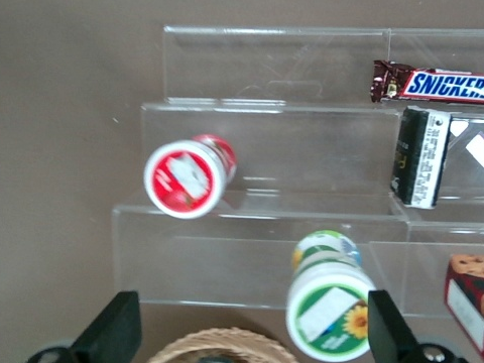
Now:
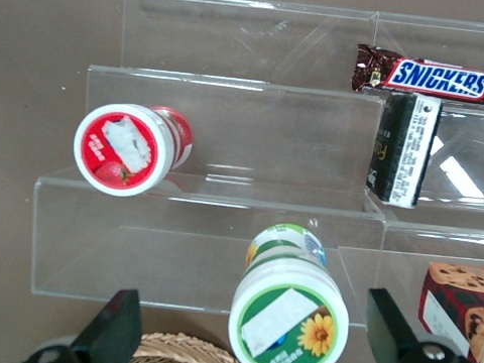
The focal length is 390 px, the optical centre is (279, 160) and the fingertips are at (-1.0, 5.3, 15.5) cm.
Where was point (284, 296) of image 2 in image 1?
[330, 293]
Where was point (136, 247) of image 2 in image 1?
[198, 257]
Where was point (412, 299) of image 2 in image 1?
[439, 286]
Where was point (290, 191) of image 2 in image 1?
[324, 199]
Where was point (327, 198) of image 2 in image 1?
[356, 203]
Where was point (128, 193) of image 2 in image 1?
[192, 215]
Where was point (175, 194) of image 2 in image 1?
[227, 211]
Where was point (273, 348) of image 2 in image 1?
[324, 334]
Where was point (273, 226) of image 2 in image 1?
[313, 233]
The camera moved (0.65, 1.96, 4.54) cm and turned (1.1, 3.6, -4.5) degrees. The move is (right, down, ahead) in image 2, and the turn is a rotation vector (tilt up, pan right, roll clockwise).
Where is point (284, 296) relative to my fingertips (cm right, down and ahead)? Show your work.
In image 1: (330, 293)
Lens distortion: small
Without the rotation = (330, 293) rotated by (-1.1, -3.6, 4.5) degrees = (295, 303)
Shift in x = 295 - 284 = 11 px
Pixels from centre = 295 - 279 = 16 px
Depth = (focal length * move right - pixels from centre * move ahead) / shift = (390 * 0.65 - 16 * 4.54) / 11 = (253.5 - 72.64) / 11 = 180.86 / 11 = 16.4 cm
Right of the camera = (x - centre x) * depth / focal length = (284 - 279) * 16.4 / 390 = 0.2 cm
Down from the camera = (y - centre y) * depth / focal length = (296 - 160) * 16.4 / 390 = 5.7 cm
Offset = (right, down, depth) - fingertips = (0.2, 5.7, 16.4) - (-1.0, 5.3, 15.5) = (1.2, 0.4, 0.9) cm
Is that point where the fingertips would close? maybe
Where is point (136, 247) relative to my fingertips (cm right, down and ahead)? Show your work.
In image 1: (198, 257)
Lens distortion: small
Without the rotation = (198, 257) rotated by (-1.1, -3.6, 4.5) degrees = (164, 259)
Shift in x = 164 - 136 = 28 px
Pixels from centre = 164 - 279 = -115 px
Depth = (focal length * move right - pixels from centre * move ahead) / shift = (390 * 0.65 - (-115) * 4.54) / 28 = (253.5 - (-522.1)) / 28 = 775.6 / 28 = 27.7 cm
Right of the camera = (x - centre x) * depth / focal length = (136 - 279) * 27.7 / 390 = -10.2 cm
Down from the camera = (y - centre y) * depth / focal length = (247 - 160) * 27.7 / 390 = 6.2 cm
Offset = (right, down, depth) - fingertips = (-10.2, 6.2, 27.7) - (-1.0, 5.3, 15.5) = (-9.2, 0.9, 12.2) cm
Is that point where the fingertips would close? no
